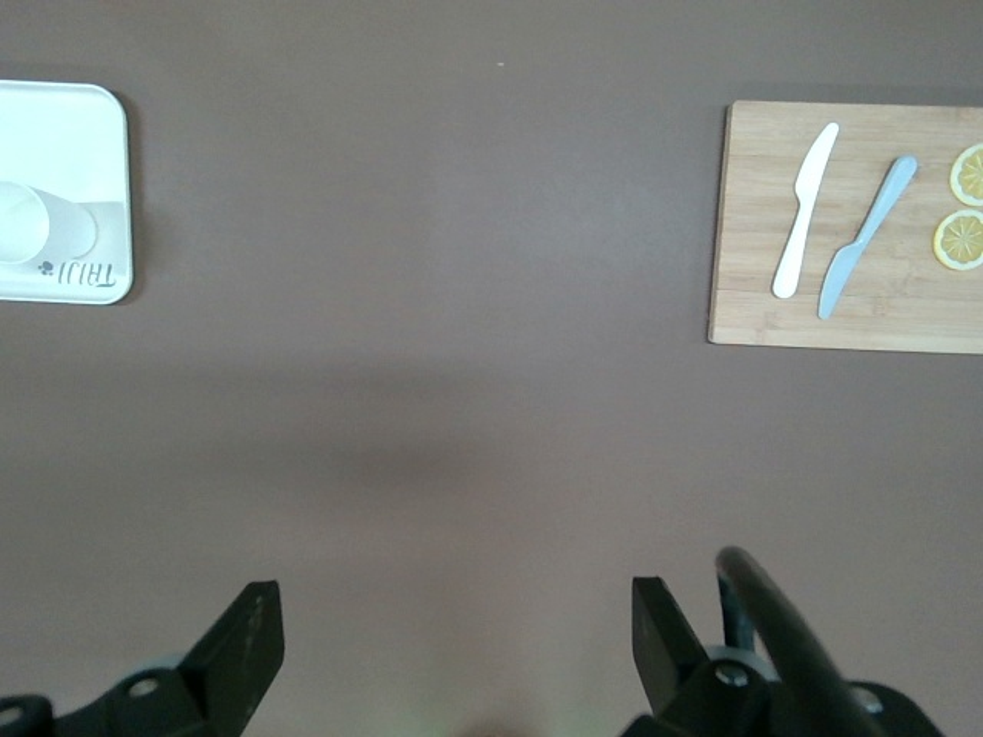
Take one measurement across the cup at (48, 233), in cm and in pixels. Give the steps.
True span ≈ 6.8 cm
Opposite edges: (48, 192), (48, 258)
Apparent span = 258 − 192 = 66 px
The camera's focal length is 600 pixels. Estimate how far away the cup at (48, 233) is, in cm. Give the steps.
Depth = focal length × true span ÷ apparent span = 600 × 6.8 ÷ 66 = 61.8 cm
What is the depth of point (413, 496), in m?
0.65
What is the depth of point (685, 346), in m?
0.62
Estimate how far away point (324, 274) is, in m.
0.62
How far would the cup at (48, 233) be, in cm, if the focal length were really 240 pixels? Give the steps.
Depth = focal length × true span ÷ apparent span = 240 × 6.8 ÷ 66 = 24.7 cm
